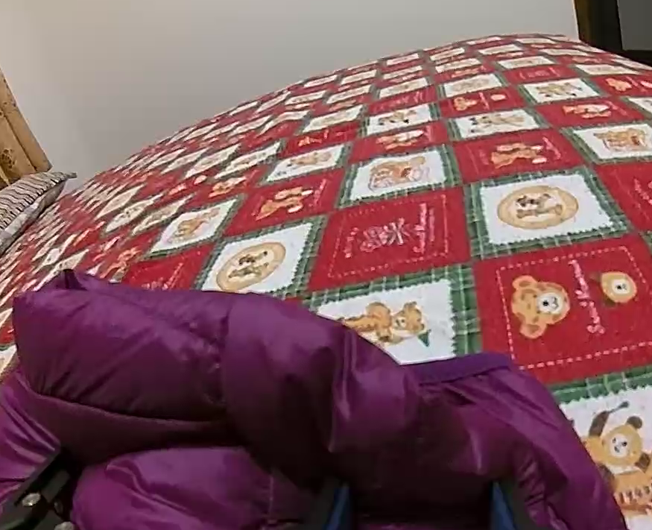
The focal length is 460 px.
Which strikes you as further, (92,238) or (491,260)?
(92,238)

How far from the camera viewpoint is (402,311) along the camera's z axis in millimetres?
225

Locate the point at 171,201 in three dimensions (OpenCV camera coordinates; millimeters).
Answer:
(-201, -89, 569)

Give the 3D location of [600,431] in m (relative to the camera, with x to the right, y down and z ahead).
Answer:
(0.094, 0.054, 0.129)

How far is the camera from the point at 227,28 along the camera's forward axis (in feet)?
5.949

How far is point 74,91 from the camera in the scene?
1.910 metres

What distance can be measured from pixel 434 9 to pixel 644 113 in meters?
1.705

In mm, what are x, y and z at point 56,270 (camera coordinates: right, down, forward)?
(-400, -18, 595)

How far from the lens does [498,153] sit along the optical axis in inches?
13.61

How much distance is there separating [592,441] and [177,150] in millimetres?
952

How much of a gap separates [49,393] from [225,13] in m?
2.066

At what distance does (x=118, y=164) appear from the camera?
4.215 feet

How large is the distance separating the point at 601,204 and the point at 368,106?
441 millimetres

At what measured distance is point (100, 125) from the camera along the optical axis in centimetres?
200.7

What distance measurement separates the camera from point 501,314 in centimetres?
19.8

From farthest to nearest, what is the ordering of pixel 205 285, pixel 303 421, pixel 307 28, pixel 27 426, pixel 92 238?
1. pixel 307 28
2. pixel 92 238
3. pixel 205 285
4. pixel 27 426
5. pixel 303 421

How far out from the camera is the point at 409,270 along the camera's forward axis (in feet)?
0.827

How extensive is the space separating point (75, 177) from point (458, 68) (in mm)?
1410

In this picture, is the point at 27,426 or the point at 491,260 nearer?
the point at 27,426

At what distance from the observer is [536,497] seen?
9.0cm

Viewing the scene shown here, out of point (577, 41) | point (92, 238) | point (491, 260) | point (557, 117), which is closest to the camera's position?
point (491, 260)

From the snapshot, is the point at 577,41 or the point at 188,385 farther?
the point at 577,41
